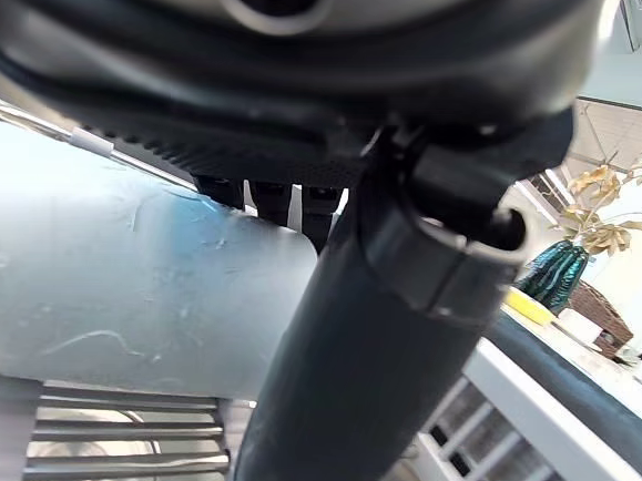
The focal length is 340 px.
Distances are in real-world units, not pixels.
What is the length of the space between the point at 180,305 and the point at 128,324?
14mm

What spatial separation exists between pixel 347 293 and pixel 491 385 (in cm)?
18.5

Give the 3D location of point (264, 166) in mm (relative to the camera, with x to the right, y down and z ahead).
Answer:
(-12, -16, 75)

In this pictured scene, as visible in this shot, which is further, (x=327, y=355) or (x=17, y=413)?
(x=17, y=413)

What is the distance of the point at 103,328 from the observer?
0.091 m

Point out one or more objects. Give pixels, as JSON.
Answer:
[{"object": "pale cup", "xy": [112, 282]}]

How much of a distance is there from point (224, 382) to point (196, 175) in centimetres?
6.4

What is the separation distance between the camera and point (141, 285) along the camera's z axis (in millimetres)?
93

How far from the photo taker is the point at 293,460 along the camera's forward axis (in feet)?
0.245

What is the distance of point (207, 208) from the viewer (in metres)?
0.107

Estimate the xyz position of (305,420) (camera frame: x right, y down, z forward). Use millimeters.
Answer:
(-3, 39, 70)

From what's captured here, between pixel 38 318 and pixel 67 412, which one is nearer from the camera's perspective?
pixel 38 318

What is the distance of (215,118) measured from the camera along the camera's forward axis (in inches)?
2.14

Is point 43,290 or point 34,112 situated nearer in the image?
point 43,290

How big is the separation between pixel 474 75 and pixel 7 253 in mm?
104

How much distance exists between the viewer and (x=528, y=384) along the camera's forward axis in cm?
18.9

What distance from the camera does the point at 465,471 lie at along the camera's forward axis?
188 mm

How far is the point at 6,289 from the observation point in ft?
0.268
